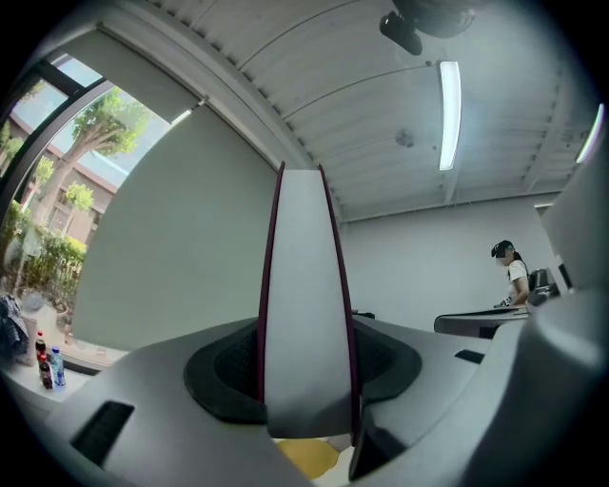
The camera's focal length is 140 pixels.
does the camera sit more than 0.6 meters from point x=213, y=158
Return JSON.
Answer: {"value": true}
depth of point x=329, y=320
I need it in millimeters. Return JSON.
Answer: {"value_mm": 76}
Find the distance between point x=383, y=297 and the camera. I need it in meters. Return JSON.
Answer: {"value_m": 2.00}
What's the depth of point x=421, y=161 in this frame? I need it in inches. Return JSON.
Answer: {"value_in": 58}
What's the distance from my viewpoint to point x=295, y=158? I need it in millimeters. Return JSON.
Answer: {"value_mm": 1649}
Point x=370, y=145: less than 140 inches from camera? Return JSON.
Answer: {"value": true}
